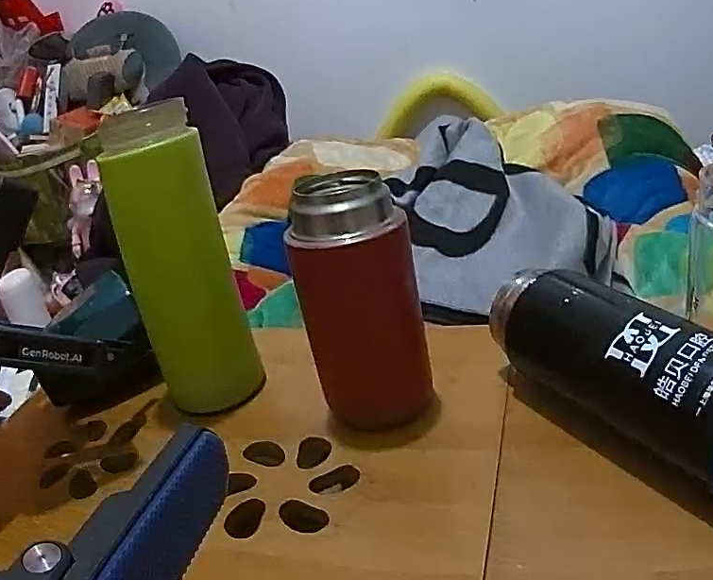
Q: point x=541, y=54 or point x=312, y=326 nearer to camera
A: point x=312, y=326
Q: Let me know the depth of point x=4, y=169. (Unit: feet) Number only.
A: 5.7
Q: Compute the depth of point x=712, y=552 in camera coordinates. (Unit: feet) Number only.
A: 0.6
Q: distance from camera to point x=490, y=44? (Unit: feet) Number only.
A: 5.4
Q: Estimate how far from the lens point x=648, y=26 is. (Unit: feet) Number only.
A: 4.8
